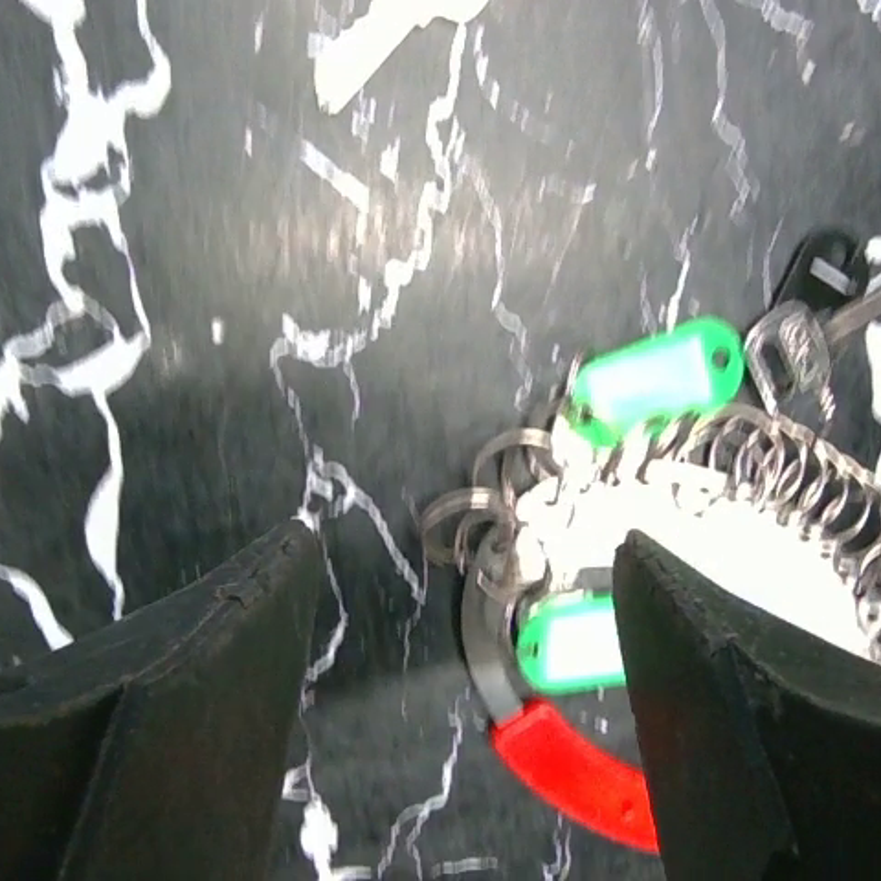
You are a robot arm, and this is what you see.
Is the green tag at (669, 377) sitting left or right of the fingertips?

Right.

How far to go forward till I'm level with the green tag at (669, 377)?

52 millimeters.

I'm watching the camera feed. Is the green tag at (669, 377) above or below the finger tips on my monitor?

Above.

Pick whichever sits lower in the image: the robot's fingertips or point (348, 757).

Point (348, 757).

